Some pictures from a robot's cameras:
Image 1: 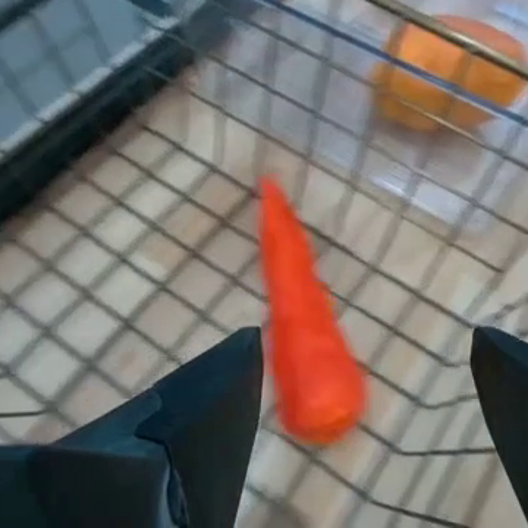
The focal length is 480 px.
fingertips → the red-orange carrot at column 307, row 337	10.0 cm
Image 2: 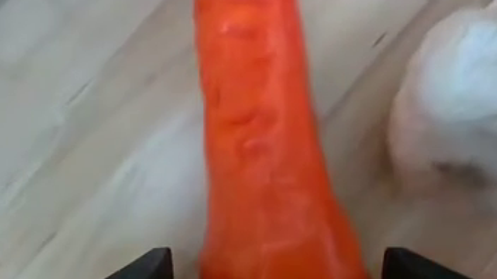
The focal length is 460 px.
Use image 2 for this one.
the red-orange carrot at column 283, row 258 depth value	9.2 cm
